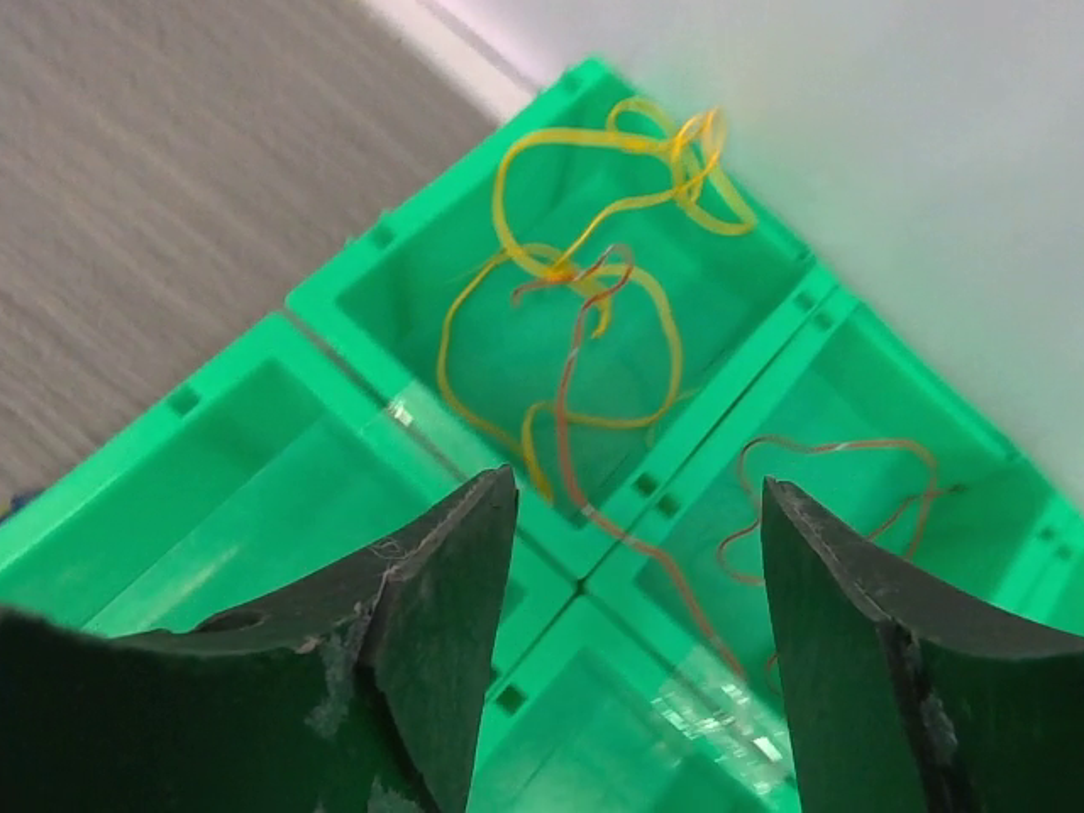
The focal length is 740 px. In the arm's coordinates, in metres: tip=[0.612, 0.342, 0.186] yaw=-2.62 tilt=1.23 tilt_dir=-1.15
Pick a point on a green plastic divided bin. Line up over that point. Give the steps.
Green plastic divided bin: pixel (747, 287)
Where the gripper would land: (569, 546)
Error right in the image ≈ 0.086 m
Error up in the image ≈ 0.129 m
Image right, in the arm's axes = (cos(yaw), sin(yaw)) = (cos(-2.62), sin(-2.62)) = (-0.867, -0.498)
Image up, in the arm's axes = (-sin(yaw), cos(yaw)) = (0.498, -0.867)
Move = error right · image right + error up · image up = 0.086 · (-0.867, -0.498) + 0.129 · (0.498, -0.867) = (-0.010, -0.155) m
Goal = tip + move = (0.612, 0.342) + (-0.010, -0.155) = (0.602, 0.187) m
Length of the move = √((-0.010)² + (-0.155)²) = 0.155 m
Lined up already (within 0.02 m)? 0.155 ≥ 0.02, so no
